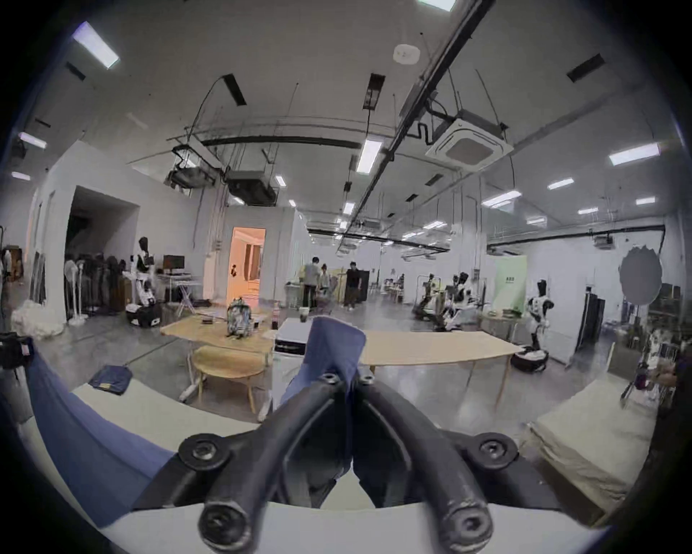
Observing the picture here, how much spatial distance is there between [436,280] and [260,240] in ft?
19.881

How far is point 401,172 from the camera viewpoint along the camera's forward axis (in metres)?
6.913

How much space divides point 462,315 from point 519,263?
6.355 ft

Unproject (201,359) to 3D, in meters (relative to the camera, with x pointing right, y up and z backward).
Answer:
(-1.295, -0.740, -1.442)

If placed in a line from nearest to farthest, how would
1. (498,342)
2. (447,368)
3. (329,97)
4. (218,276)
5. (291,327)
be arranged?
(291,327) → (498,342) → (447,368) → (329,97) → (218,276)

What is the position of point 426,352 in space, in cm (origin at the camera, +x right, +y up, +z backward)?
(68.0, -63.6, -156.2)

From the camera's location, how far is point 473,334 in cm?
218.6

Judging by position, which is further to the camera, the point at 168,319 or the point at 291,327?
the point at 168,319

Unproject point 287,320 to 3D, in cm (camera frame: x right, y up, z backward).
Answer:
(-51.5, -38.5, -173.3)

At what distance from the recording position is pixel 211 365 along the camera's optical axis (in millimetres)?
1401

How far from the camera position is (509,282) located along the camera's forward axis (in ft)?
12.664

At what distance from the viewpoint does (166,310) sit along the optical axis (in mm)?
3619

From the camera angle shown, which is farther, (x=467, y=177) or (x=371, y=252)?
(x=371, y=252)

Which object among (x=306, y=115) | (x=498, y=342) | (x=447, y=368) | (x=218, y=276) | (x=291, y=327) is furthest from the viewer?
(x=218, y=276)

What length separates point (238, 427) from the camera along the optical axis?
70.3cm

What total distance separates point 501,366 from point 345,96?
6460 mm

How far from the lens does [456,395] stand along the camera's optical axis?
2072 mm

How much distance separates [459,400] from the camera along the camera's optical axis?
6.356 feet

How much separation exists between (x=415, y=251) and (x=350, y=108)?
227.64 inches

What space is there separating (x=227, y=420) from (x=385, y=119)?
20.111 ft

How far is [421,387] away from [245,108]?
23.260 ft

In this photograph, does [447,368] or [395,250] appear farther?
[395,250]

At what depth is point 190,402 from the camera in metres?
1.307
